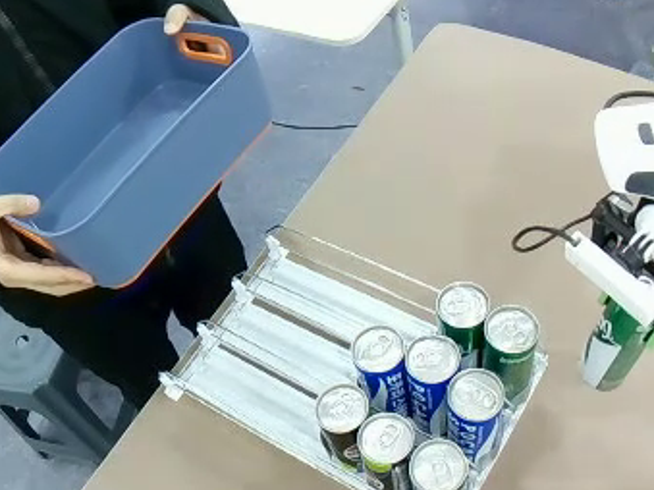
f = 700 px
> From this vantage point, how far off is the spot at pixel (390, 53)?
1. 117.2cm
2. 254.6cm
2
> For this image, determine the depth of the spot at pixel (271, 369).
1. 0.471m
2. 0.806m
2
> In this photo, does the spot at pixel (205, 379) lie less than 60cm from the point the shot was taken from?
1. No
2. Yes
1
